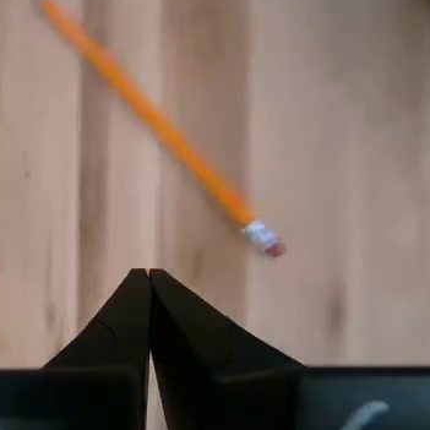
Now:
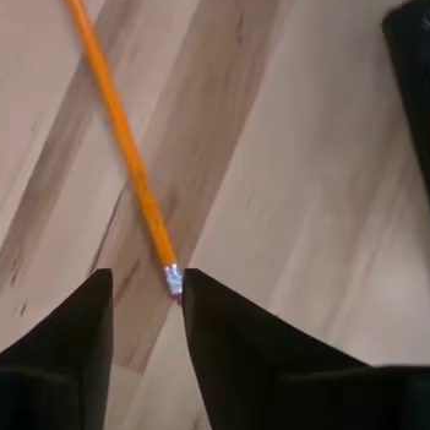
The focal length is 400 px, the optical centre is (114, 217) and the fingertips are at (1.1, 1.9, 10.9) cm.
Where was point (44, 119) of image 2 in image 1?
[71, 152]
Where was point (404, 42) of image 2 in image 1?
out of view
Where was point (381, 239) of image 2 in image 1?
out of view
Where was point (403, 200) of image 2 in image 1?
out of view
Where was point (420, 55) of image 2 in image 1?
out of view
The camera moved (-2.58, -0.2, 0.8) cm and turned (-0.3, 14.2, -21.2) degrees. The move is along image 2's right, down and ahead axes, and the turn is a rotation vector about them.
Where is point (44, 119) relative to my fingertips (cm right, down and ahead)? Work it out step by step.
Match in image 1: (71, 152)
Lens distortion: small
Corrected for the turn = (71, 152) rotated by (0.3, -14.2, 21.2) degrees = (-3, 116)
Parallax in x = -3 - 44 = -47 px
Pixels from centre = -3 - 114 = -117 px
Depth = (focal length × move right - pixels from centre × move ahead) / parallax = (400 × (-2.58) - (-117) × 0.8) / (-47) = (-1032 - (-93.6)) / (-47) = -938.4 / (-47) = 20.0 cm
Right of the camera = (x - centre x) × depth / focal length = (44 - 114) × 20.0 / 400 = -3.5 cm
Down from the camera = (y - centre y) × depth / focal length = (119 - 217) × 20.0 / 400 = -4.9 cm
Offset = (right, down, depth) - fingertips = (-3.5, -4.9, 20.0) - (1.1, 1.9, 10.9) = (-4.6, -6.8, 9.1) cm
Between the fingers? no
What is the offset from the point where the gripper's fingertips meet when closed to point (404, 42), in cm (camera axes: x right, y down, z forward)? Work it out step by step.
Match in image 1: out of view, so can't triangulate
Depth by eye ≈ 18.7 cm
Right of the camera ≈ 13.8 cm
Down from the camera ≈ -8.3 cm
Offset = (right, down, depth) - fingertips = (13.8, -8.3, 18.7) - (1.1, 1.9, 10.9) = (12.7, -10.2, 7.8) cm
Between the fingers? no
